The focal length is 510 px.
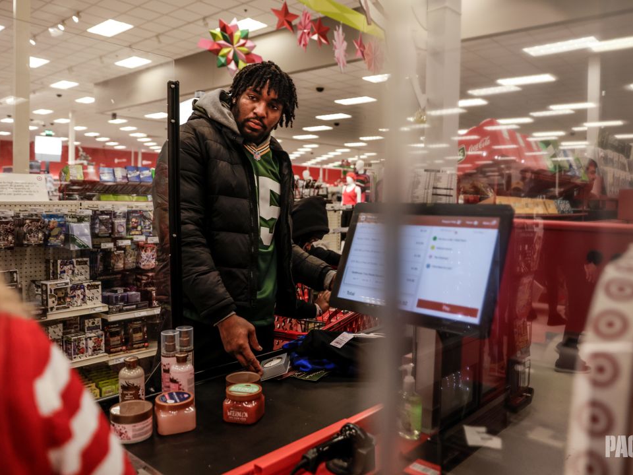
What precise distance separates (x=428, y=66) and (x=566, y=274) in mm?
473

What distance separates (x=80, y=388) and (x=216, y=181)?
1.16m

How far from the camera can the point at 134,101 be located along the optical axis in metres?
10.4

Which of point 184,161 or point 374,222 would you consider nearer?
point 374,222

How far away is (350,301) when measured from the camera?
839mm

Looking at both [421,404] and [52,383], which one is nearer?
[52,383]

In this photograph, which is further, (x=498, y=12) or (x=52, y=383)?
(x=498, y=12)

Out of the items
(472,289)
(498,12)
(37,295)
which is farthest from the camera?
(498,12)

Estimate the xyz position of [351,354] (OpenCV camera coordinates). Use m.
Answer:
(0.09, 0.30, 1.31)

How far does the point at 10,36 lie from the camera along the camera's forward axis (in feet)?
25.0

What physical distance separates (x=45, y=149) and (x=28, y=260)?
16.7 ft

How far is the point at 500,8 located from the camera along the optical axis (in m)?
4.71

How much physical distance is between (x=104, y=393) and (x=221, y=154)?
7.56 ft

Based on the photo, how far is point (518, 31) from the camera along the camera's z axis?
15.9 feet

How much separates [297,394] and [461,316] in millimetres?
636

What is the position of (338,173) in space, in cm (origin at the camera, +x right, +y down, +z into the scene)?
(120, -344, 2718)

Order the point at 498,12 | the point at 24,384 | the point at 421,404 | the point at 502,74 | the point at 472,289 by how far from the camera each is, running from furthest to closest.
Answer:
the point at 502,74
the point at 498,12
the point at 421,404
the point at 472,289
the point at 24,384

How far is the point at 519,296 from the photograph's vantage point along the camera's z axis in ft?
2.98

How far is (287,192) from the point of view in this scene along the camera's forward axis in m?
1.87

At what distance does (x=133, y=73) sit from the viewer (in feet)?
33.6

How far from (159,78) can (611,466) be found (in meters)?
10.1

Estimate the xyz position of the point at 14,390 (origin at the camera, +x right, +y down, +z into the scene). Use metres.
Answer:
(-0.29, 0.15, 0.50)

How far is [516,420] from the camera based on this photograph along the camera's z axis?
0.87m
